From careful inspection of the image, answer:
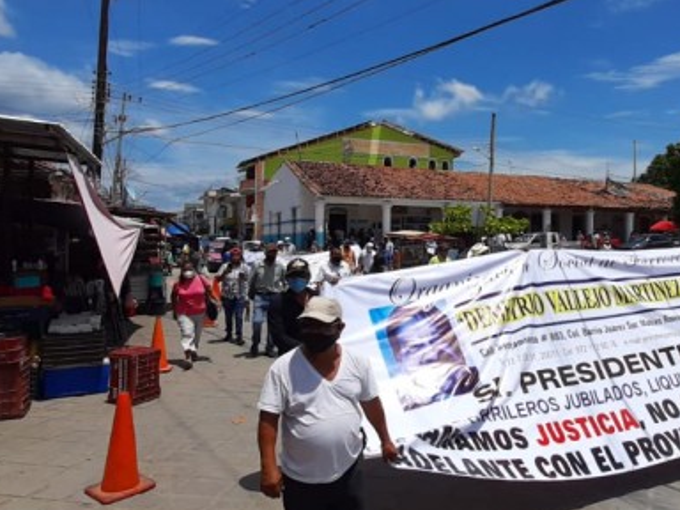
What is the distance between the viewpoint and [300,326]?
3.04 metres

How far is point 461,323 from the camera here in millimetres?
4492

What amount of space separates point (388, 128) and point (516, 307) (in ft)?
152

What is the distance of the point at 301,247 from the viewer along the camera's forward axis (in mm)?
35009

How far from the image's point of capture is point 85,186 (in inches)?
370

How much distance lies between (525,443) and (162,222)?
77.9 feet

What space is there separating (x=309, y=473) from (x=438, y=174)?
39.7m

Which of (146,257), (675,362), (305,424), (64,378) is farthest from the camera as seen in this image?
(146,257)

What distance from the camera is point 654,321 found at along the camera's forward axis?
4.86 metres

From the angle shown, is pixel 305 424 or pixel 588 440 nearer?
pixel 305 424

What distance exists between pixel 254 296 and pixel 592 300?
6657mm

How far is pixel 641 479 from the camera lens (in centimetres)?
461

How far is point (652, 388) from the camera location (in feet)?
14.8

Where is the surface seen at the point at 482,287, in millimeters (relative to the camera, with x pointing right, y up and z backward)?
(1030, -237, -4697)

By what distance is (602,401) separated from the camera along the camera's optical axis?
4376 mm

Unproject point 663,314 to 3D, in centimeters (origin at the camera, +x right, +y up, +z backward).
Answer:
(254, -47, -491)

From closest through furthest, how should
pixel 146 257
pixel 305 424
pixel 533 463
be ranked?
pixel 305 424 → pixel 533 463 → pixel 146 257

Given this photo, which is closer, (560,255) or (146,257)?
(560,255)

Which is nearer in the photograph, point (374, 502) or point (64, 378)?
point (374, 502)

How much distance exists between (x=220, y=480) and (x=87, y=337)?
390 cm

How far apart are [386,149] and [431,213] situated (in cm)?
1184

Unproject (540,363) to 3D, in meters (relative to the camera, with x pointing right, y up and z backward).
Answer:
(1.38, -0.75, -4.43)

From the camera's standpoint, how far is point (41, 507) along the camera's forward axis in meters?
5.01
